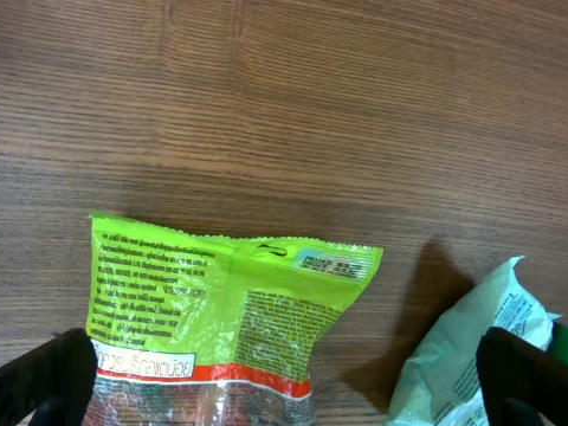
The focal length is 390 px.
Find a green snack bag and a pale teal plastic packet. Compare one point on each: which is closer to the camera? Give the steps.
Green snack bag: pixel (214, 308), depth ≈ 18.0 cm
Pale teal plastic packet: pixel (438, 394), depth ≈ 21.5 cm
Comparison: 18.0 < 21.5
Answer: green snack bag
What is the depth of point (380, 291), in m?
0.236
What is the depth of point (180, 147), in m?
0.202
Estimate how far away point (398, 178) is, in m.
0.234
